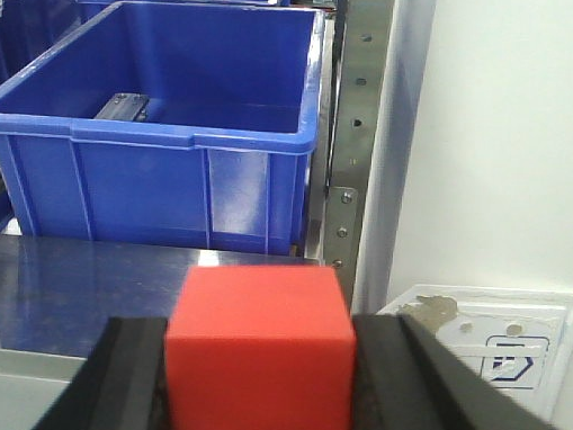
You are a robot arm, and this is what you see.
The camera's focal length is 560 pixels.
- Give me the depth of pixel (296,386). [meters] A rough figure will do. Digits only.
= 0.09
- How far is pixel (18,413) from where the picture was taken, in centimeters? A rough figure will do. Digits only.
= 39
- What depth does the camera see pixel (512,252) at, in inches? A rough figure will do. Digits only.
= 33
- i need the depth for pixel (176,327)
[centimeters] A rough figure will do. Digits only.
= 9
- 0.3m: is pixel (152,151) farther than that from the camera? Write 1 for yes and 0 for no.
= 1
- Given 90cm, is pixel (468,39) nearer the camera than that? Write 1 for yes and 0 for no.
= 1
